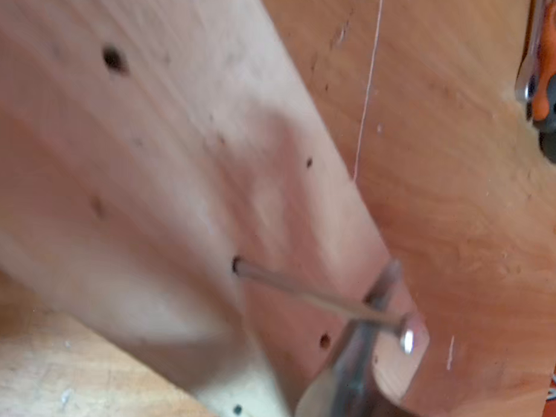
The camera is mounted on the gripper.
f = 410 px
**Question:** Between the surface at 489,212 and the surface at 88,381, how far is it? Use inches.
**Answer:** 12.5

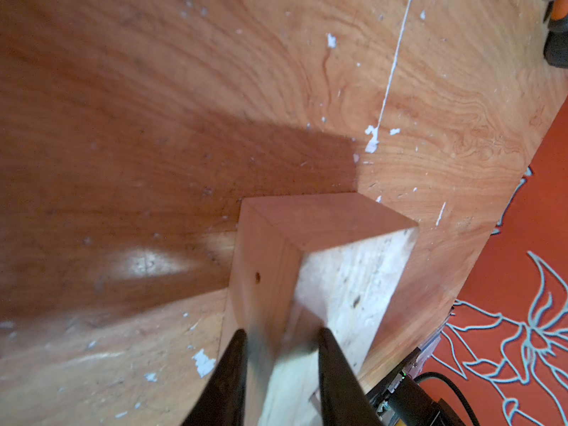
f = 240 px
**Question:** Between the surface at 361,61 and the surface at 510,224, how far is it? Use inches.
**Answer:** 27.1

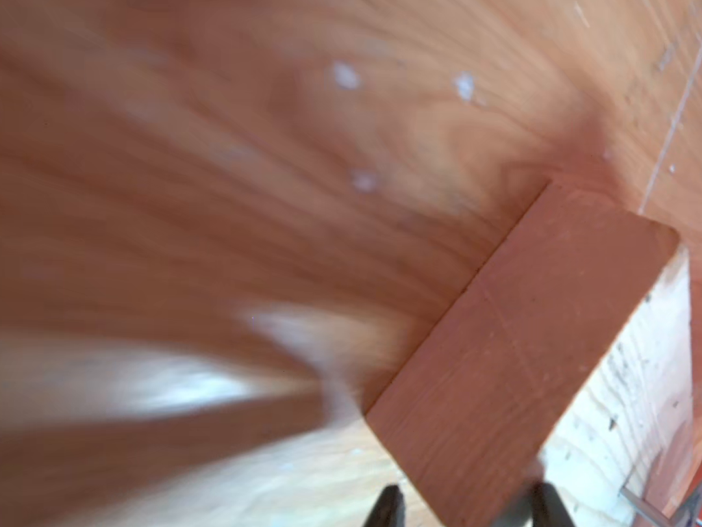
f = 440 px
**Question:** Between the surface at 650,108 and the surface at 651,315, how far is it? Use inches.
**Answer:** 3.1

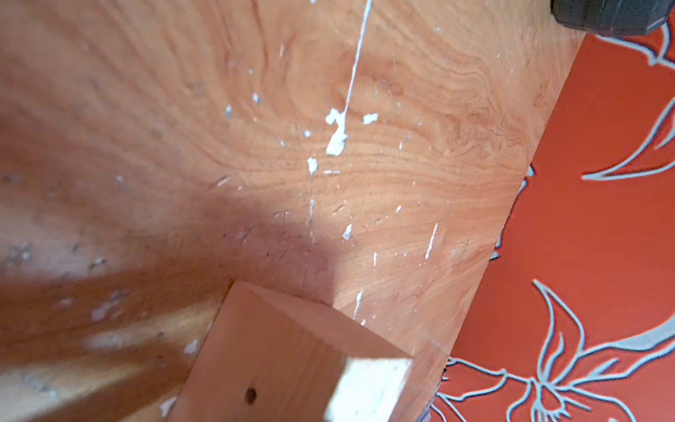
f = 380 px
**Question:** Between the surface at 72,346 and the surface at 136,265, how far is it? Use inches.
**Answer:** 0.8

